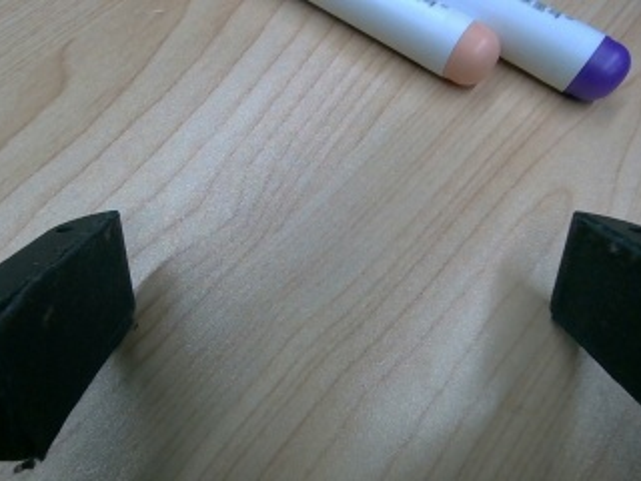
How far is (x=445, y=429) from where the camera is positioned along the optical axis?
0.283 ft

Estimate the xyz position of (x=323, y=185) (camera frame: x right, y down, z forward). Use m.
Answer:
(0.001, -0.013, 0.107)

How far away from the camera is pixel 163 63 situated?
12.0 cm

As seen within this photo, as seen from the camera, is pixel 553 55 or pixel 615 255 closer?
pixel 615 255

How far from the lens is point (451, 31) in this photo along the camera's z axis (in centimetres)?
10.9

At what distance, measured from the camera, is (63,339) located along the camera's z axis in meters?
0.062

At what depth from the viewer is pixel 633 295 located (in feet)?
0.217

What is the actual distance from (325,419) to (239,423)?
1.7 cm

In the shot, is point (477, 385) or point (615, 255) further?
point (477, 385)

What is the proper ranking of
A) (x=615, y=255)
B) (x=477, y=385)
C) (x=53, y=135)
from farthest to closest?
(x=53, y=135), (x=477, y=385), (x=615, y=255)

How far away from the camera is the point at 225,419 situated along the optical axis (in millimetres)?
86

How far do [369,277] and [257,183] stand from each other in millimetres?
36

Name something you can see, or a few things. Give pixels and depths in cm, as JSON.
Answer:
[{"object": "orange cap", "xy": [471, 53], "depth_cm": 10.8}]

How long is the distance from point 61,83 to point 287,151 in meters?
0.066

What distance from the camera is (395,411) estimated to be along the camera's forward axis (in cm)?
8.7

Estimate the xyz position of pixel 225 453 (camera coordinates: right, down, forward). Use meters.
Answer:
(-0.018, 0.041, 0.084)

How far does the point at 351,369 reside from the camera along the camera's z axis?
90 millimetres
